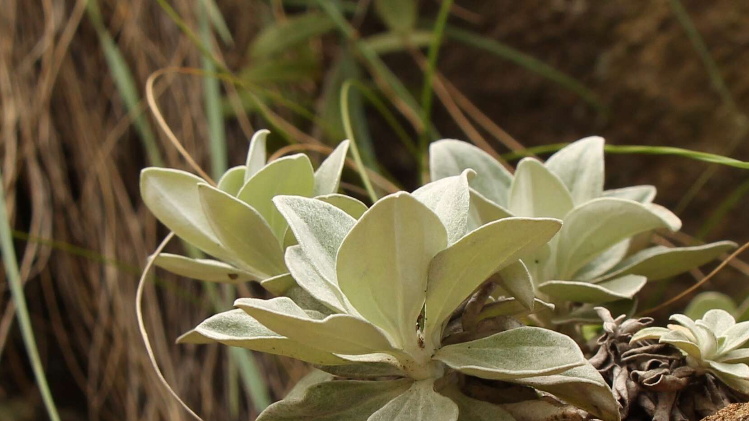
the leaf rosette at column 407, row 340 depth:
319 mm
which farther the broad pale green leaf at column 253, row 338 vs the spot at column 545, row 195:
The spot at column 545, row 195
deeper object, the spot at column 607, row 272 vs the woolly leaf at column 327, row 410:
The spot at column 607, row 272
